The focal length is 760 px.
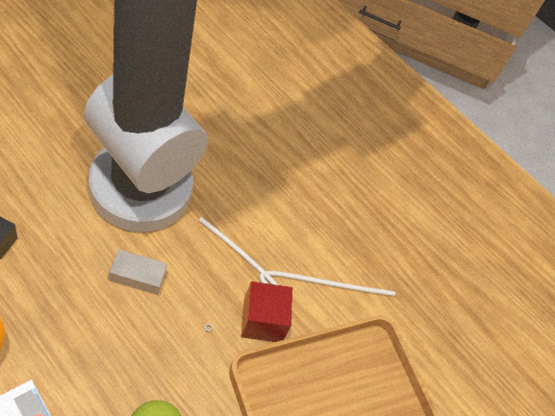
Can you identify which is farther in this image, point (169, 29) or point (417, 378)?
point (417, 378)

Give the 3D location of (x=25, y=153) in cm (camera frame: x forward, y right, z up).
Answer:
(104.3, -35.3, 7.7)

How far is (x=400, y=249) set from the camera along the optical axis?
108.4 cm

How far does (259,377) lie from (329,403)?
92mm

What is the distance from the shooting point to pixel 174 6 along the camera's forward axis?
0.721 metres

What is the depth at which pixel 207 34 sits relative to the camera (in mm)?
1238

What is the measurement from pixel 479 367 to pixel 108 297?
19.39 inches

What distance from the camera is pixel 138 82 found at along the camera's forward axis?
0.804 metres

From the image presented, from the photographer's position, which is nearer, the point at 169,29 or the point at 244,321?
the point at 169,29

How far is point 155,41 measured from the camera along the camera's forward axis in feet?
2.472

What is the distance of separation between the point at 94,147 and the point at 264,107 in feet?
0.898

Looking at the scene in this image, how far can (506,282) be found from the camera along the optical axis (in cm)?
108.9

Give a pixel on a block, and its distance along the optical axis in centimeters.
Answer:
[138, 272], 95.3 centimeters

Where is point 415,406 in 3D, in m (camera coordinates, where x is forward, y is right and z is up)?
(0.955, 0.172, -0.249)

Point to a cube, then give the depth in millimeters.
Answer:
(266, 311), 927 millimeters

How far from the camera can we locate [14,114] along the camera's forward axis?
107.4cm

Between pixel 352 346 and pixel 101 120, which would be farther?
pixel 352 346

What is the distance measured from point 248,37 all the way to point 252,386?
23.59 inches

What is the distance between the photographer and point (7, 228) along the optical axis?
0.934 m
